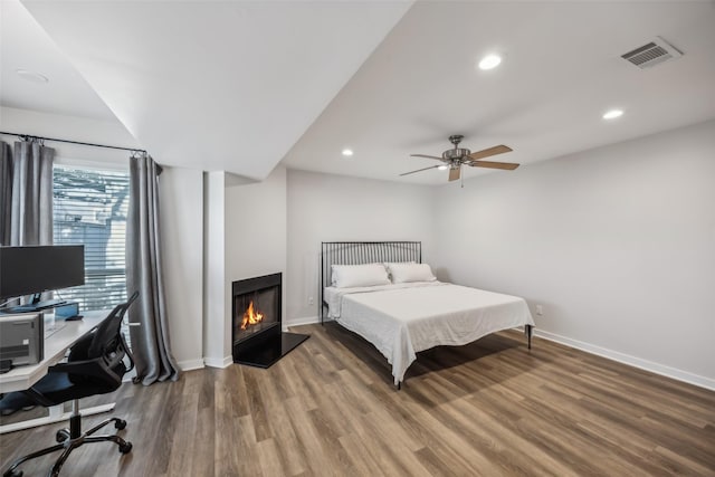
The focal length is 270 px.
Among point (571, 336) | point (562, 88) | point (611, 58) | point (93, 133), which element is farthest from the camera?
point (571, 336)

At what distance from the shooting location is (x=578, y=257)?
3490 millimetres

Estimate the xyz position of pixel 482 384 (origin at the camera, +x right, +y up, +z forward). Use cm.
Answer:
(122, -143, 264)

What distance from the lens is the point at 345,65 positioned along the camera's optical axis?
1.19 m

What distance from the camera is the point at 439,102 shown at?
220 centimetres

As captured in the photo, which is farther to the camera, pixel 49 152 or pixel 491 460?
pixel 49 152

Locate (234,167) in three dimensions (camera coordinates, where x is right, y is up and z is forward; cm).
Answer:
(-131, 76, 287)

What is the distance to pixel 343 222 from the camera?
4797 mm

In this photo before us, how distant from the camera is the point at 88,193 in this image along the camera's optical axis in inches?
104

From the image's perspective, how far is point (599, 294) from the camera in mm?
3309

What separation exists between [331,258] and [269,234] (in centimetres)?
134

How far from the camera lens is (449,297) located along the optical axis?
11.7ft

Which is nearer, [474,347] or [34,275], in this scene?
[34,275]

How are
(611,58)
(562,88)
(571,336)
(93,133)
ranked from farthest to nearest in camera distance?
1. (571,336)
2. (93,133)
3. (562,88)
4. (611,58)

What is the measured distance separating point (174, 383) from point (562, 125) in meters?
4.57

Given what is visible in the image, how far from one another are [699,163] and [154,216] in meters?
5.35

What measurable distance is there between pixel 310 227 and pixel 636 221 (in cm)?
418

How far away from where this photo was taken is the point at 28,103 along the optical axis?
7.37 feet

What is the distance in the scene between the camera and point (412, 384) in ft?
8.70

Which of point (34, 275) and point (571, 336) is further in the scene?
point (571, 336)

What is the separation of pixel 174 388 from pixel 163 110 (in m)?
2.43

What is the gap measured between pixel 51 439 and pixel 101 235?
169cm

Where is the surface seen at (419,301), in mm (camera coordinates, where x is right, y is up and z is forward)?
(774, -781, 3371)
